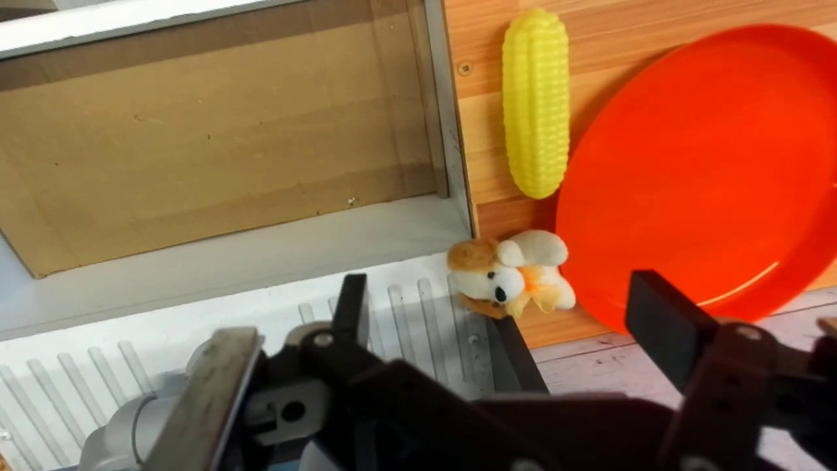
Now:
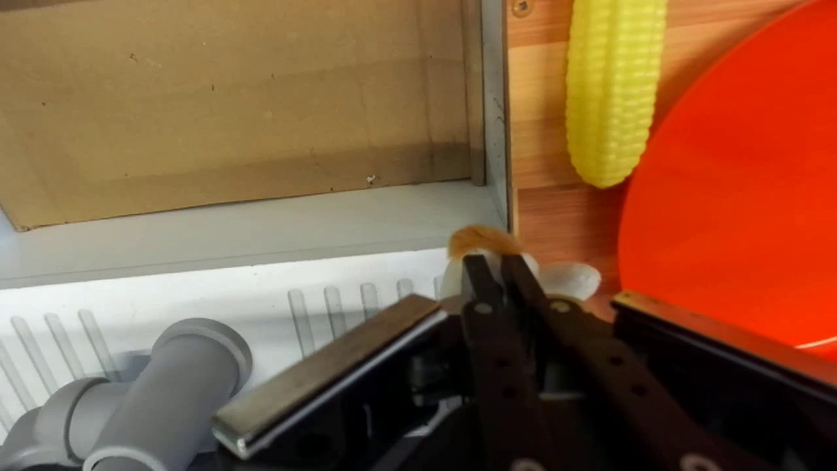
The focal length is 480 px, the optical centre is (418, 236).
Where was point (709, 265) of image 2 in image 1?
[627, 248]
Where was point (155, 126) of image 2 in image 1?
[158, 174]
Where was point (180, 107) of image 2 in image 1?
[179, 156]
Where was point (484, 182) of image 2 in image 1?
[447, 194]
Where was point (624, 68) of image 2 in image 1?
[544, 114]
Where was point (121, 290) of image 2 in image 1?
[155, 320]
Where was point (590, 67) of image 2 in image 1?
[519, 114]
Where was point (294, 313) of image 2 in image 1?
[304, 322]
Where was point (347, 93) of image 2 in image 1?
[325, 131]
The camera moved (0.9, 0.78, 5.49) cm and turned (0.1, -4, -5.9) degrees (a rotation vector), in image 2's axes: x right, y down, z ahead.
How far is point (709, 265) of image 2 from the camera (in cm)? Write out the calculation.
Same point in image 1: (627, 248)
Lens distortion: small
Without the rotation = (627, 248) rotated by (-0.1, 4, 5.9) degrees = (666, 273)
Parallax in x = 666 - 709 = -43 px
Pixels from centre = 666 - 418 = 248 px
Depth = (focal length × move right - pixels from centre × move ahead) / parallax = (480 × 0.9 - 248 × 5.49) / (-43) = (432 - 1361.52) / (-43) = -929.52 / (-43) = 21.6 cm
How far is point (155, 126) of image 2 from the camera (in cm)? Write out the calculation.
Same point in image 1: (158, 174)
Lens distortion: small
Without the rotation = (158, 174) rotated by (-0.1, 4, 5.9) degrees = (207, 153)
Parallax in x = 207 - 155 = 52 px
Pixels from centre = 207 - 418 = -211 px
Depth = (focal length × move right - pixels from centre × move ahead) / parallax = (480 × 0.9 - (-211) × 5.49) / 52 = (432 - (-1158.39)) / 52 = 1590.39 / 52 = 30.6 cm
